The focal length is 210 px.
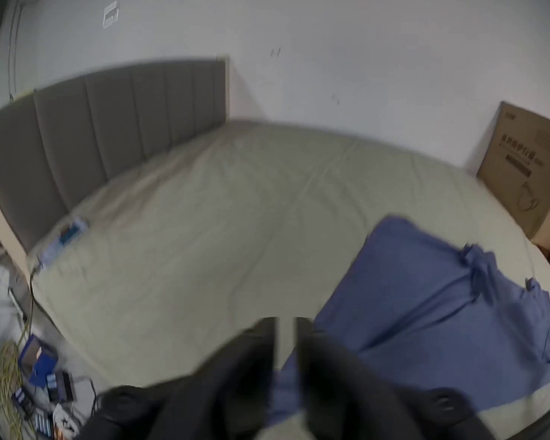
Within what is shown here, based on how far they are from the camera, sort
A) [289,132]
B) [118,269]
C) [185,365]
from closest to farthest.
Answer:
[185,365], [118,269], [289,132]

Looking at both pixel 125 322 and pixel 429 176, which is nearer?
pixel 125 322

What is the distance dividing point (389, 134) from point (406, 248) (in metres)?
0.86

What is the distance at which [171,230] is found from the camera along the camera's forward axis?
0.36 meters

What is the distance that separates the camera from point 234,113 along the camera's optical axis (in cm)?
114.0

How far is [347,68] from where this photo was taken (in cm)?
82.7

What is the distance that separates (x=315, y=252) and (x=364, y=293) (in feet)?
0.34

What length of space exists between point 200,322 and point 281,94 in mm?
1112

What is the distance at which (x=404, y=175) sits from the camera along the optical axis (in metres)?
0.63

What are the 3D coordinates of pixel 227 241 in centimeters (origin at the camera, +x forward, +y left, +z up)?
(34.8, 7.9, -3.6)

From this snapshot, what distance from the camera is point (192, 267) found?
30.1cm

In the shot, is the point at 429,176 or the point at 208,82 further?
the point at 208,82

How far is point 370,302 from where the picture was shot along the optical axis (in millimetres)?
269

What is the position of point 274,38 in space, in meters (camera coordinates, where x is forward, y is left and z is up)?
(0.821, 0.017, 0.914)

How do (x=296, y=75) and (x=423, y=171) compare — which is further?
(x=296, y=75)

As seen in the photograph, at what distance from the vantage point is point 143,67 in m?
0.50

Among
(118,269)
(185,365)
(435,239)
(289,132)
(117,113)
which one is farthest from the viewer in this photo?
(289,132)

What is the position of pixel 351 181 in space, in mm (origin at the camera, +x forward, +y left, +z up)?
(544, -205, 104)

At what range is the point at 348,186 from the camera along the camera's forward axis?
1.718ft

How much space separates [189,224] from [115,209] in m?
0.20

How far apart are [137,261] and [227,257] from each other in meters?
0.15

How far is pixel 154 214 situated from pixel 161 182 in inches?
5.11

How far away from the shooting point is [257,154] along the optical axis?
63.1cm
